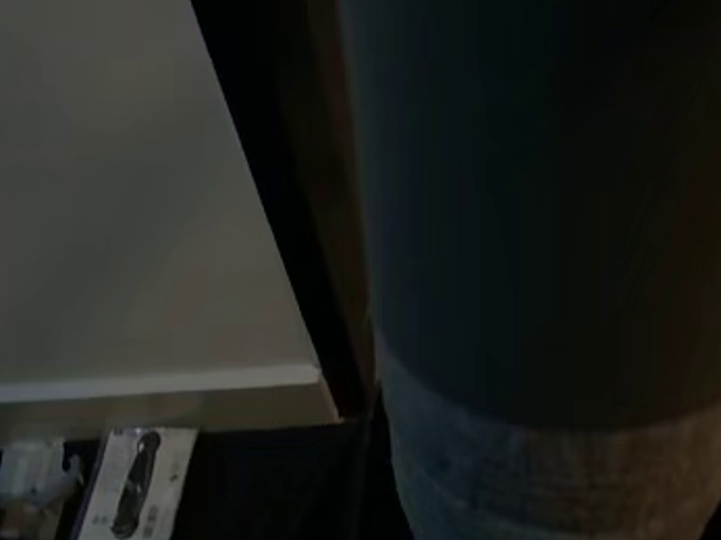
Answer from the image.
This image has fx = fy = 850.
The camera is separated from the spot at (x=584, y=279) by 49 millimeters.
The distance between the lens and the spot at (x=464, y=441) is 56 millimeters.
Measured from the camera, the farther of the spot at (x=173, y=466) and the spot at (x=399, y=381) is the spot at (x=173, y=466).
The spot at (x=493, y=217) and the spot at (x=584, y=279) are 7 millimeters apart.
